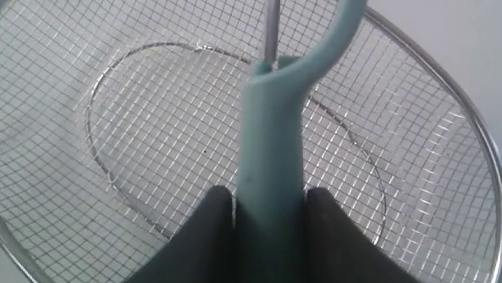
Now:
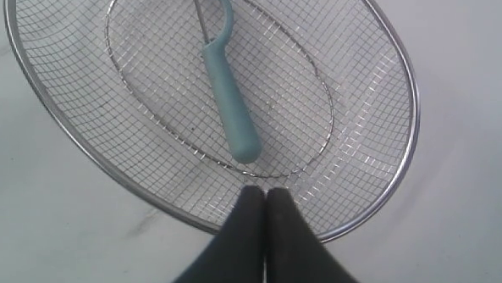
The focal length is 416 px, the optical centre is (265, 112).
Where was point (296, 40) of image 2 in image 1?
[319, 100]
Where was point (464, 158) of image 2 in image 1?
out of view
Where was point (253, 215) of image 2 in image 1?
on the gripper
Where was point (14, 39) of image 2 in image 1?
out of view
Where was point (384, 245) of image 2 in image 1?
out of view
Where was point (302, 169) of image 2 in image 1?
hidden
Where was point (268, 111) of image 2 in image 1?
hidden
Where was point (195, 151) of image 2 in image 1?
hidden
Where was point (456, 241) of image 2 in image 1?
out of view
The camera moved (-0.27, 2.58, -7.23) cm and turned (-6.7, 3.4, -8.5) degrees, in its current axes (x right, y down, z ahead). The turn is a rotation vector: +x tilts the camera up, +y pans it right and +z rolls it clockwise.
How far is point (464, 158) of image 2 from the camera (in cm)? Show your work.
Same point in image 1: out of view, so can't triangulate
Estimated depth ≈ 34.2 cm
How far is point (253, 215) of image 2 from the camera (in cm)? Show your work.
Same point in image 1: it moves with the camera, so can't triangulate
Estimated depth ≈ 9.8 cm
